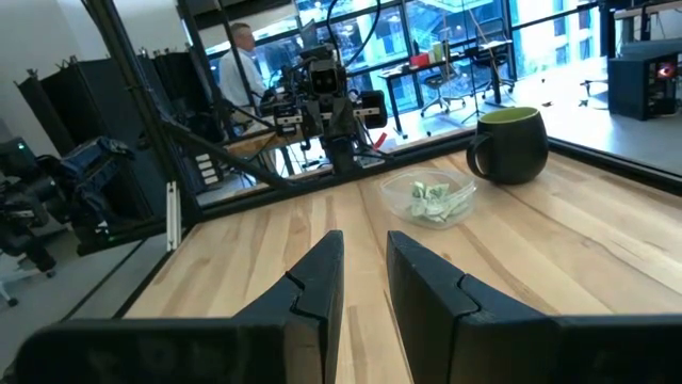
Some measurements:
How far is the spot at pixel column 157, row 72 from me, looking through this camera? roughly 364.7cm
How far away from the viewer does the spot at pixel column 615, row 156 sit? roughly 50.8cm
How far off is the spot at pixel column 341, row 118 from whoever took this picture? roughly 56.2cm
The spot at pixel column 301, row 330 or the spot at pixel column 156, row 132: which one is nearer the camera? the spot at pixel column 301, row 330
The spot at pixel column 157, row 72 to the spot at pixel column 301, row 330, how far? roughly 427.5cm
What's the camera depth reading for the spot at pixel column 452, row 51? roughly 438.9cm
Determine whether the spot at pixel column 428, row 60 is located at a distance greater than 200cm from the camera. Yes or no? yes
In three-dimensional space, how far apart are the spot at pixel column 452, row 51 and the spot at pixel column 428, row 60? roughly 33.1cm
